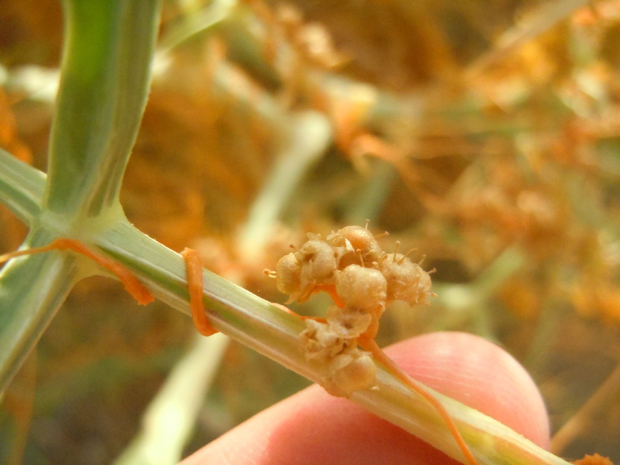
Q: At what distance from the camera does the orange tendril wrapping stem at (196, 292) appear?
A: Around 0.046 m
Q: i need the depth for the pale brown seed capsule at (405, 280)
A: Around 0.046 m
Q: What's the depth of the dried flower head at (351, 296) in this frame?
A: Around 0.045 m
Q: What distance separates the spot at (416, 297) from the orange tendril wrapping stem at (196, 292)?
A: Around 0.013 m
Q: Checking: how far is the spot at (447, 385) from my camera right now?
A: Around 0.066 m
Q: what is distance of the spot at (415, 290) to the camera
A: Around 0.047 m
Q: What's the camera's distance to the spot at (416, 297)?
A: Around 0.047 m
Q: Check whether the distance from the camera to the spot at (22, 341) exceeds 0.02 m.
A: Yes
